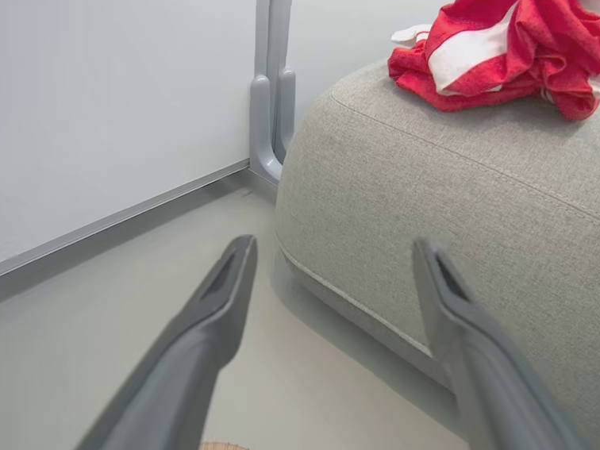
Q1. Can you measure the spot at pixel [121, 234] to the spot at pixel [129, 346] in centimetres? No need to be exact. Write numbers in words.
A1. twenty-three centimetres

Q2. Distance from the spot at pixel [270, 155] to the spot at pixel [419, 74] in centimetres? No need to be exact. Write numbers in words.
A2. forty-two centimetres

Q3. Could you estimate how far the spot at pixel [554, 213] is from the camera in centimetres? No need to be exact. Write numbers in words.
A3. thirty centimetres

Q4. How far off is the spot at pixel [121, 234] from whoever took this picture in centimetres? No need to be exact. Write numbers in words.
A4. sixty-seven centimetres

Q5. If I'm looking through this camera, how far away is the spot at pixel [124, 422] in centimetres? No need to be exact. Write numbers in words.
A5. six centimetres

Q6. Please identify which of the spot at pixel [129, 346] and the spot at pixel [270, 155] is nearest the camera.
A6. the spot at pixel [129, 346]

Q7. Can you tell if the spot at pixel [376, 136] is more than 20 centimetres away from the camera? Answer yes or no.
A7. yes

